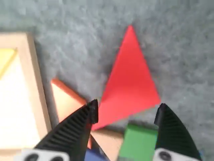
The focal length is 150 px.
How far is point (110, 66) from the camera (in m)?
0.129
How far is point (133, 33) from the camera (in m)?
0.114
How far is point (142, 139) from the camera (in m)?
0.145
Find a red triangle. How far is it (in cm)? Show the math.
Location: (130, 80)
Edge pixels: (108, 76), (159, 96)
Size in pixels = √((159 - 108)² + (96 - 76)²) = 55 px
True size ≈ 4.8 cm
Distance = focal length × true size / size in pixels = 150 × 4.8 / 55 = 13.1 cm
